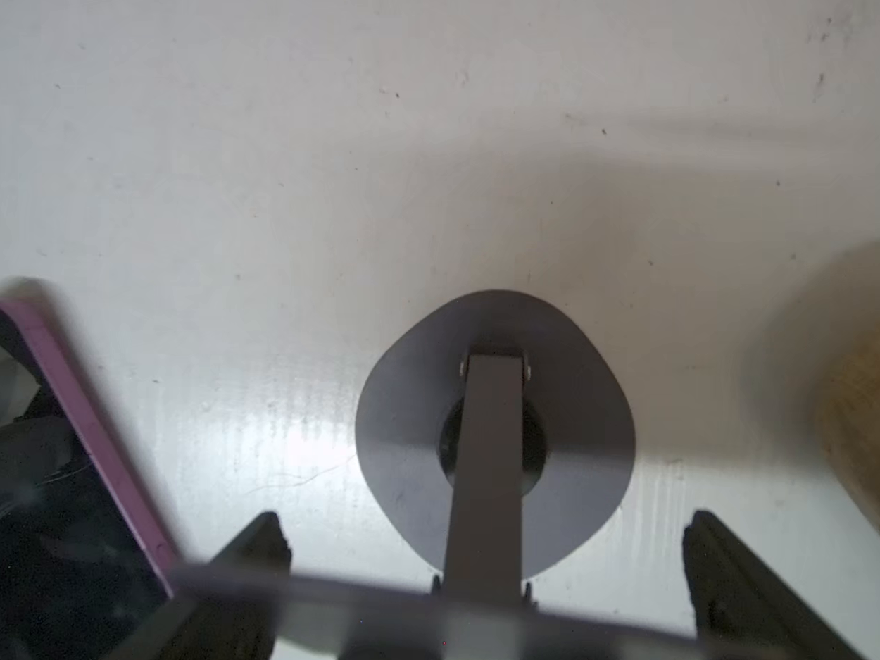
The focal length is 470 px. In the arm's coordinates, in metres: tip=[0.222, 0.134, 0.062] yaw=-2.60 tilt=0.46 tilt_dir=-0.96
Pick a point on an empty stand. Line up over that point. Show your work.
Empty stand: at (415, 422)
Spot straight below the gripper: (480, 544)
Offset right in the picture ≈ -0.021 m
Offset up in the picture ≈ 0.007 m
Picture right, in the arm's axes = (cos(yaw), sin(yaw)) = (cos(-2.60), sin(-2.60)) = (-0.857, -0.516)
Picture up, in the arm's axes = (-sin(yaw), cos(yaw)) = (0.516, -0.857)
Move = offset right × picture right + offset up × picture up = -0.021 × (-0.857, -0.516) + 0.007 × (0.516, -0.857) = (0.022, 0.005) m
New position = tip + move = (0.222, 0.134) + (0.022, 0.005) = (0.244, 0.139) m
Length of the move = √(0.022² + 0.005²) = 0.023 m
Already lined up (within 0.02 m)? 0.023 ≥ 0.02, so no
